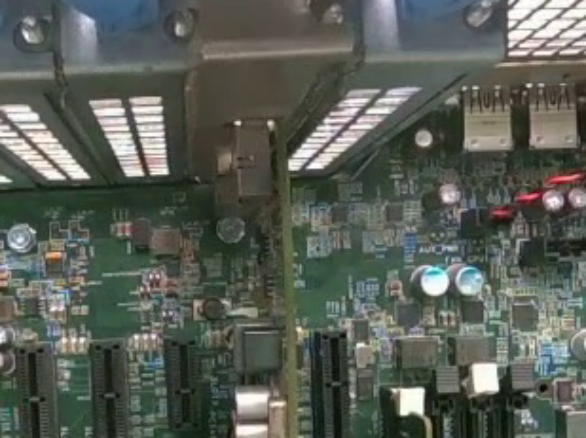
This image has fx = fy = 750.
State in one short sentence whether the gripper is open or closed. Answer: No gripper can be clearly made out in the photo, so it isn't possible to tell.
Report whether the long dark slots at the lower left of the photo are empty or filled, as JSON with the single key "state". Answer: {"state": "empty"}
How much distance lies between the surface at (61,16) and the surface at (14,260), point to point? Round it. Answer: ~5 inches
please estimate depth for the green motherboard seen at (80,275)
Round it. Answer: ~8 inches
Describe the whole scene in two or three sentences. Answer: This is a close view of a green circuit board crowded with small electronic parts, with long dark slots along the bottom. A thin board or card stands edge-on near the middle, and metal panels with grid-like vents run along the top.
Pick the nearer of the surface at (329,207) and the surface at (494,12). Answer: the surface at (494,12)
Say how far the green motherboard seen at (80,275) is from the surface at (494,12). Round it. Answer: ~5 inches
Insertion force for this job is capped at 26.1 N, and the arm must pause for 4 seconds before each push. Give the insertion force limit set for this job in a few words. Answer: 26.1 N
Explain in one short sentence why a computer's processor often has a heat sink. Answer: A heat sink draws heat away from the processor so it doesn't overheat.
